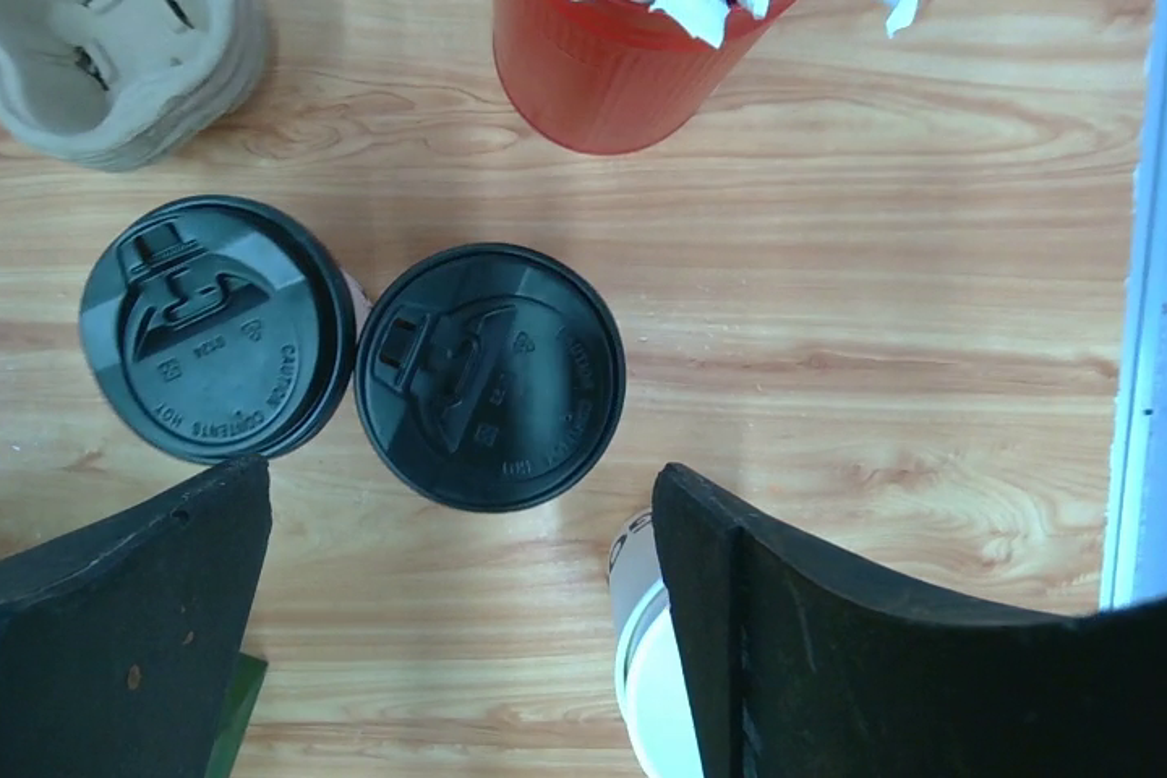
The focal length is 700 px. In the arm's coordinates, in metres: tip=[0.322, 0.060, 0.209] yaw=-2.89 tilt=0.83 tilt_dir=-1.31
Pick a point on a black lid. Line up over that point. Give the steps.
Black lid: at (491, 371)
Spot straight below the gripper: (472, 430)
Gap right in the image ≈ 0.007 m
Gap up in the image ≈ 0.019 m
Image right, in the arm's axes = (cos(yaw), sin(yaw)) = (cos(-2.89), sin(-2.89)) = (-0.969, -0.249)
Image up, in the arm's axes = (-sin(yaw), cos(yaw)) = (0.249, -0.969)
Move = gap right * image right + gap up * image up = 0.007 * (-0.969, -0.249) + 0.019 * (0.249, -0.969) = (-0.002, -0.020) m
Target = tip + move = (0.322, 0.060) + (-0.002, -0.020) = (0.320, 0.040) m
Distance to move = sqrt((-0.002)^2 + (-0.020)^2) = 0.02010 m
Lined up before the move (within 0.02 m)? 0.02010 >= 0.02, so no
